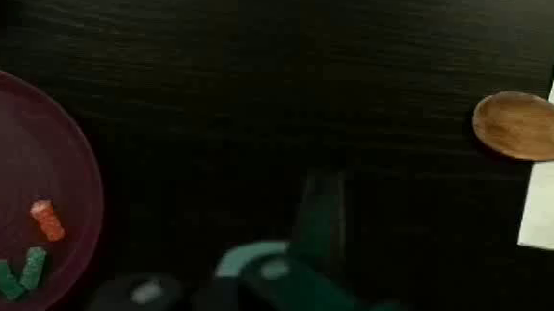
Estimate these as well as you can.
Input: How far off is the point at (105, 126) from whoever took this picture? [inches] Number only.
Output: 20.9
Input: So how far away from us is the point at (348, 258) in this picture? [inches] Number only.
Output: 20.6
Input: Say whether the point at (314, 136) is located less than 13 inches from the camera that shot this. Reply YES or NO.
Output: NO
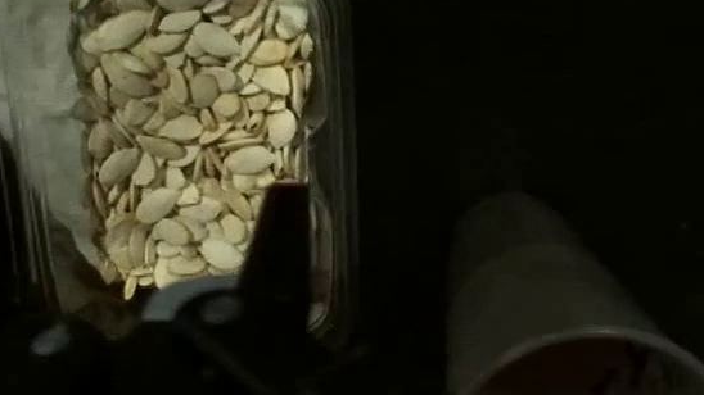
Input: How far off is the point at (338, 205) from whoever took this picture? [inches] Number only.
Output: 17.3
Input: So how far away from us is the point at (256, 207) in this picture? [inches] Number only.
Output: 17.2
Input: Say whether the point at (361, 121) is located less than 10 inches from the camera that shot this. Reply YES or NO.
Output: NO
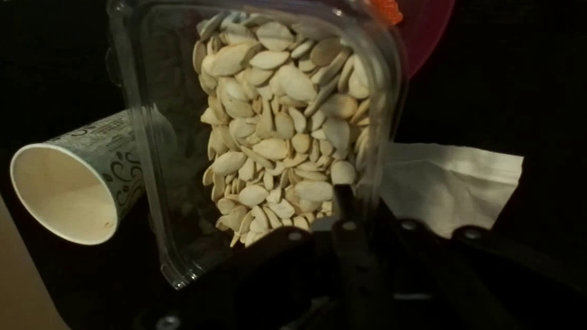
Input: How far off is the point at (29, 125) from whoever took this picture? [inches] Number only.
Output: 15.9
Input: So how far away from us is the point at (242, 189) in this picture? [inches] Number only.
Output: 7.9
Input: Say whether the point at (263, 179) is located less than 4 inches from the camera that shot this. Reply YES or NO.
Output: NO
